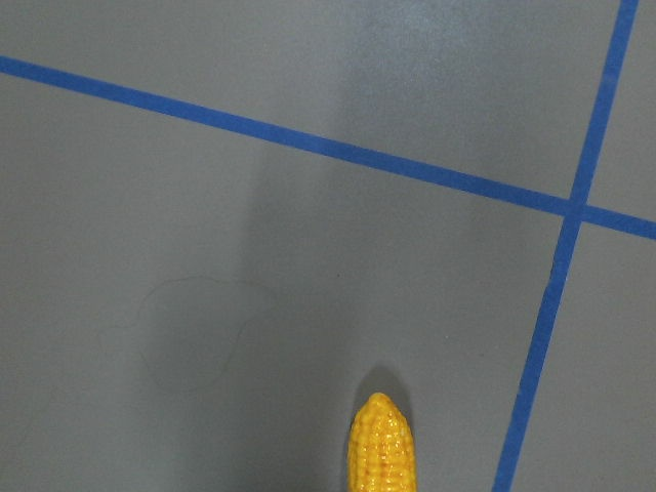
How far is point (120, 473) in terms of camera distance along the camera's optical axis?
0.913 ft

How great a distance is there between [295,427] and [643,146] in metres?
0.258

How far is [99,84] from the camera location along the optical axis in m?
0.281

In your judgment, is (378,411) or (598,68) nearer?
(378,411)

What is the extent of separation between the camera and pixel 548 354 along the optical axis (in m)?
0.271

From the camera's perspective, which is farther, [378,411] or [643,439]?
[643,439]

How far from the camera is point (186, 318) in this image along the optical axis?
27.8 cm

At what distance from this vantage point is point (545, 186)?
0.893 feet

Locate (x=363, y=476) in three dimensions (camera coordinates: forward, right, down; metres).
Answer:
(0.241, 0.018, 0.118)

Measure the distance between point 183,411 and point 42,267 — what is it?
0.395 feet

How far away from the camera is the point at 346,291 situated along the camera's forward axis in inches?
10.85

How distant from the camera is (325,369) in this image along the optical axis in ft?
0.904

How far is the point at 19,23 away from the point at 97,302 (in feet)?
0.575

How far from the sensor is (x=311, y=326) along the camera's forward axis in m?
0.276

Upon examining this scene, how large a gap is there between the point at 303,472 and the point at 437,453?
0.078 m

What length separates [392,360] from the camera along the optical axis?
274mm

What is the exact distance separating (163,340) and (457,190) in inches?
7.61

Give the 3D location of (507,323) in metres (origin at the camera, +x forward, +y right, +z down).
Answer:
(0.272, 0.103, 0.046)

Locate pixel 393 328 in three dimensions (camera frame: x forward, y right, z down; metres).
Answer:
(0.274, 0.038, 0.049)

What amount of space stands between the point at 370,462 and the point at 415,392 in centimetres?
5.1
